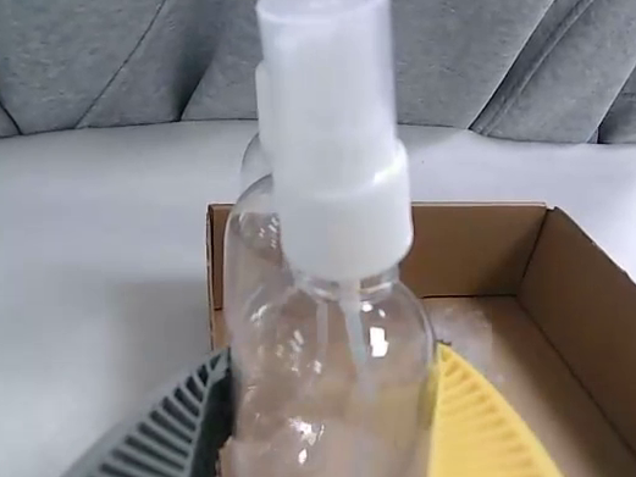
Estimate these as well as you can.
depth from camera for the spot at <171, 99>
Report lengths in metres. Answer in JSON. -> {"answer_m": 0.398}
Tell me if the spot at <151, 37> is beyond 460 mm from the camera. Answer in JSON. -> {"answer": false}
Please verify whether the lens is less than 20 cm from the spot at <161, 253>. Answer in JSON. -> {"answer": false}
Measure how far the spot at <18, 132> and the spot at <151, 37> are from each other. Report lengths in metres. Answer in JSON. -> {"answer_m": 0.127}
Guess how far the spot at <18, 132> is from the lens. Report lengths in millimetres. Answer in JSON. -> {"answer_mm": 397}
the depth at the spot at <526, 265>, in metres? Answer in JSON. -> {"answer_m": 0.278}
